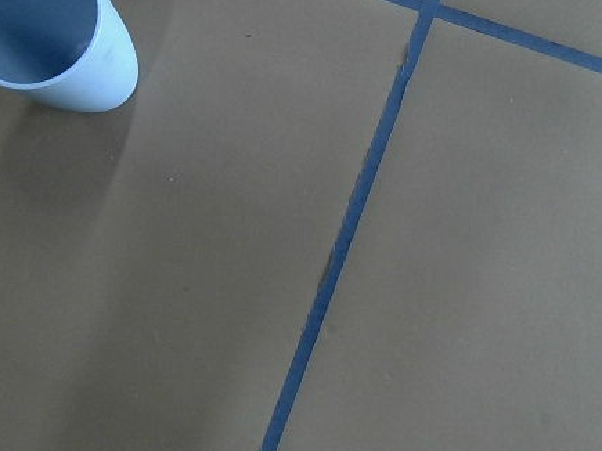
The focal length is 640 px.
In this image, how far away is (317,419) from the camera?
0.41 meters

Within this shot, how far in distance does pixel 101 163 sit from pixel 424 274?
22.7 cm

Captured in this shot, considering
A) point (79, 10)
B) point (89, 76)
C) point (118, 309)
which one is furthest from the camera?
point (118, 309)

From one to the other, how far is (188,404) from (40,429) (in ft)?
0.32

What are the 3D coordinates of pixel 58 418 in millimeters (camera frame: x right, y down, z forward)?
(-156, 125, 423)

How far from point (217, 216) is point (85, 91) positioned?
0.377 ft

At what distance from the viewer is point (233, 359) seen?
0.42 meters

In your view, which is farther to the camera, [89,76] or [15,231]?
[15,231]

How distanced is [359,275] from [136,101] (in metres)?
0.19

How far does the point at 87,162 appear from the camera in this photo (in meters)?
0.43

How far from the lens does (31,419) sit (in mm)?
423

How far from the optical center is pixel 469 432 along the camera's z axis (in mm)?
410

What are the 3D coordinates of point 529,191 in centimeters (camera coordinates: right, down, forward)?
(15.0, -2.2, 41.7)

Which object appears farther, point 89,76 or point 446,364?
point 446,364

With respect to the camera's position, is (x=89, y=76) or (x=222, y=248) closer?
(x=89, y=76)

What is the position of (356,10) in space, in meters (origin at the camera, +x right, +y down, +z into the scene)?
(0.038, -0.147, 0.430)

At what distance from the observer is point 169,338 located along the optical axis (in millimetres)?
422

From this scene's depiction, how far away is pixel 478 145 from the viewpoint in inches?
16.56

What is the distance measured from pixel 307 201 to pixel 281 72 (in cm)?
8.9

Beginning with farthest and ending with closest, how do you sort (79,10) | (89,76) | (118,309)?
(118,309), (79,10), (89,76)

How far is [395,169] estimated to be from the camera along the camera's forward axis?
422mm

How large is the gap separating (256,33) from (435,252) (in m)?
0.19

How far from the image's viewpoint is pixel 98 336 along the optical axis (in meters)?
0.42
